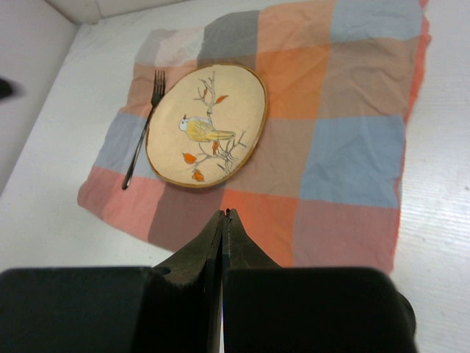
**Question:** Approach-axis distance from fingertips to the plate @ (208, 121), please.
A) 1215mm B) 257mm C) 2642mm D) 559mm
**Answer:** B) 257mm

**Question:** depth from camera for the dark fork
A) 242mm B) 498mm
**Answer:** B) 498mm

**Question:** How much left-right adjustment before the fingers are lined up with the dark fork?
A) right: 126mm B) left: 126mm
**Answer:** B) left: 126mm

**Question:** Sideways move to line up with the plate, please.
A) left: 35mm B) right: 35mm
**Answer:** A) left: 35mm

